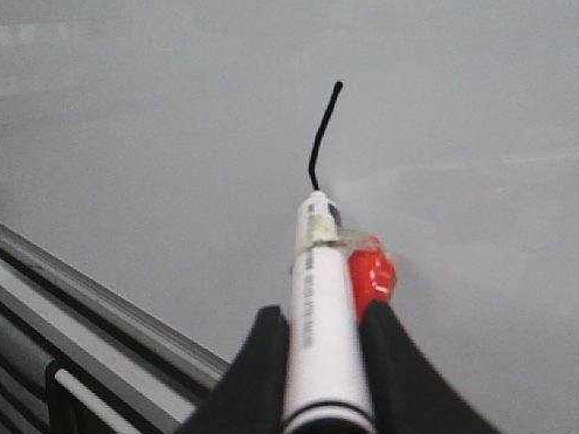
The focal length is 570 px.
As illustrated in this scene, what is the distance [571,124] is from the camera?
14.6cm

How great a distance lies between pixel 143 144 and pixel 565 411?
0.699 ft

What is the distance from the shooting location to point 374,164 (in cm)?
19.3

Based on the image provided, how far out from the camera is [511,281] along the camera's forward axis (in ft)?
0.559

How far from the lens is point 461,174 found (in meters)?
0.172

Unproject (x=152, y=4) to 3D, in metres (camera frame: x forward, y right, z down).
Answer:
(0.249, -0.059, -0.092)

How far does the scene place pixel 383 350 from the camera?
9.2 centimetres

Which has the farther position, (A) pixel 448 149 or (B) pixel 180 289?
(B) pixel 180 289

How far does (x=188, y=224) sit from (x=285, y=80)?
0.322ft

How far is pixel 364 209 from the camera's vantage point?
202 millimetres

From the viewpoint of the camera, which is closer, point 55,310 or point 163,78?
point 163,78

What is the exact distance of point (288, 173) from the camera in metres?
0.222

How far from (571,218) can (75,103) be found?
0.261m

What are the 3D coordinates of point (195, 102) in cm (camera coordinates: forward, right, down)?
(24.8, -4.0, -4.9)

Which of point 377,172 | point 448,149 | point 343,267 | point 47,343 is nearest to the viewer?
point 343,267

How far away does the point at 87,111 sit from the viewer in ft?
1.024

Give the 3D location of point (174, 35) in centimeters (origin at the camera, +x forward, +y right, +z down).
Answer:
(24.5, -4.9, -7.7)

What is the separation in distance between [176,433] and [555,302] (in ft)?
0.417

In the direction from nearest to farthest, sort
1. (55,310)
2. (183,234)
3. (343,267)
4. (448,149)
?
(343,267) < (448,149) < (183,234) < (55,310)

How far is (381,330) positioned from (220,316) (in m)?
0.191

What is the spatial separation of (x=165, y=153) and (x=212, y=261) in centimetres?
5.5

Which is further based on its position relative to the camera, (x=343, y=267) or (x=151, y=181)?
(x=151, y=181)

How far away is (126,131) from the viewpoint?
291mm
